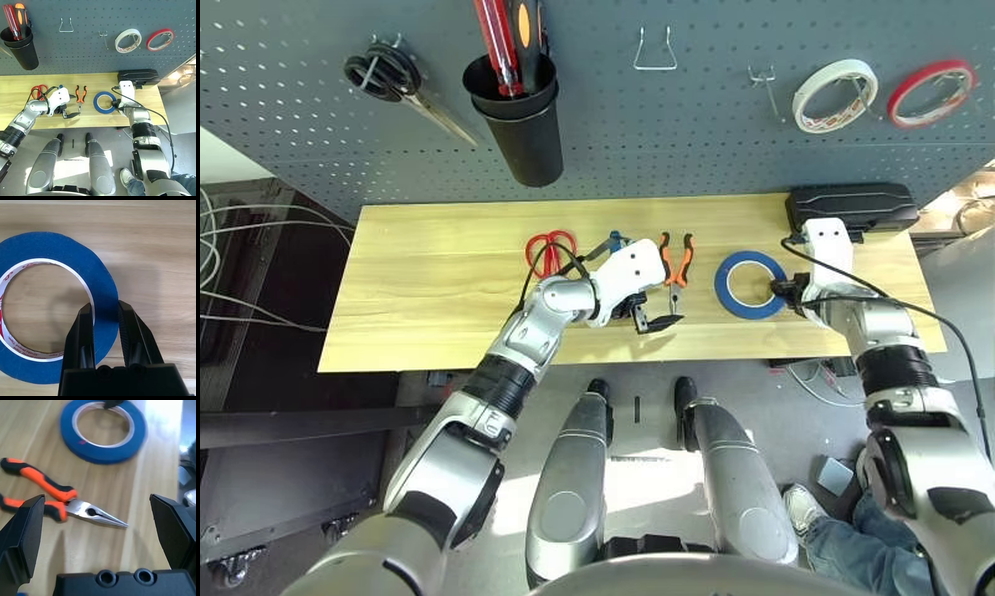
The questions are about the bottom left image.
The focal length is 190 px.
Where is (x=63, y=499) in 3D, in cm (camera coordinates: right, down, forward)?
(-3.9, 0.1, 21.3)

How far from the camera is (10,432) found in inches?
10.21

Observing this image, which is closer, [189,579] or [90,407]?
[189,579]

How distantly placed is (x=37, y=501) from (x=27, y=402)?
0.239m

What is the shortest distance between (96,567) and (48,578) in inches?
1.92

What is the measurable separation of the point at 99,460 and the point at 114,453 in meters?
0.023

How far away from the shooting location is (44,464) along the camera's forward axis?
0.783 feet

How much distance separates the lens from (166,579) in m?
0.061

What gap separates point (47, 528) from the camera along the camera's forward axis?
0.677ft

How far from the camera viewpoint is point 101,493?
0.225m

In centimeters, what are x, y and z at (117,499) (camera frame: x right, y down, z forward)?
(2.3, 0.1, 22.3)

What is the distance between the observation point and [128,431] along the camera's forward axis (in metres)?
0.272

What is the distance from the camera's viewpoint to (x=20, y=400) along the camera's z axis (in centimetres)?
28.6

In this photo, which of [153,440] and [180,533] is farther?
[153,440]

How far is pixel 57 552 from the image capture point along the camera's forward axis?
195 millimetres

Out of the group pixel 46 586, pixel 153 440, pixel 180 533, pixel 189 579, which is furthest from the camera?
pixel 153 440

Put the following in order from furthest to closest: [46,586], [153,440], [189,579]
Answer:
[153,440] > [46,586] > [189,579]

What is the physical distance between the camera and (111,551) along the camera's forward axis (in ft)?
0.648

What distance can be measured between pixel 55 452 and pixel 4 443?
72mm

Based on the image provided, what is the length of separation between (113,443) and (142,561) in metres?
0.158

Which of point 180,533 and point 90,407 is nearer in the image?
point 180,533

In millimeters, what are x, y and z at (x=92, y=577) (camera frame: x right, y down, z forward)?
(-2, 26, 61)

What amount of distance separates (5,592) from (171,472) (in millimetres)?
227
